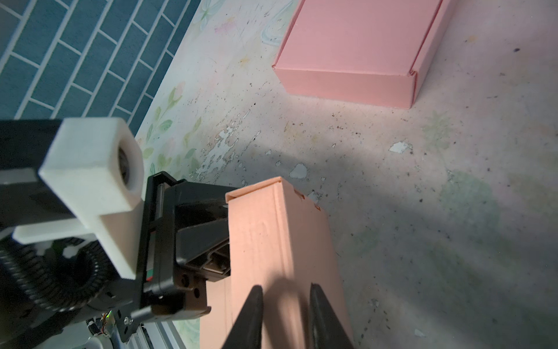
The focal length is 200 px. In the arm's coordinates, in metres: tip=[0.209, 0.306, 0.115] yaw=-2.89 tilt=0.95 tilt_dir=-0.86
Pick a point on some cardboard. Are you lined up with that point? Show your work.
Cardboard: pixel (282, 246)
Going straight down, the gripper lands at: (281, 295)
Gap right in the image ≈ 0.000 m
Gap up in the image ≈ 0.022 m
Image right, in the arm's axes = (cos(yaw), sin(yaw)) = (cos(-2.89), sin(-2.89)) = (-0.969, -0.249)
Image up, in the arm's axes = (-sin(yaw), cos(yaw)) = (0.249, -0.969)
Move = gap right × image right + gap up × image up = 0.000 × (-0.969, -0.249) + 0.022 × (0.249, -0.969) = (0.005, -0.021) m
Target = tip + move = (0.209, 0.306) + (0.005, -0.021) = (0.214, 0.285) m
Length of the move = √(0.005² + (-0.021)²) = 0.022 m
Lined up (within 0.02 m)? 0.022 ≥ 0.02, so no
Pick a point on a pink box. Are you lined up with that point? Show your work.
Pink box: pixel (357, 51)
Going straight down, the gripper lands at: (281, 295)
Gap right in the image ≈ 0.046 m
Gap up in the image ≈ 0.181 m
Image right, in the arm's axes = (cos(yaw), sin(yaw)) = (cos(-2.89), sin(-2.89)) = (-0.969, -0.249)
Image up, in the arm's axes = (-sin(yaw), cos(yaw)) = (0.249, -0.969)
Move = gap right × image right + gap up × image up = 0.046 × (-0.969, -0.249) + 0.181 × (0.249, -0.969) = (0.000, -0.187) m
Target = tip + move = (0.209, 0.306) + (0.000, -0.187) = (0.209, 0.119) m
Length of the move = √(0.000² + (-0.187)²) = 0.187 m
Lined up (within 0.02 m)? 0.187 ≥ 0.02, so no
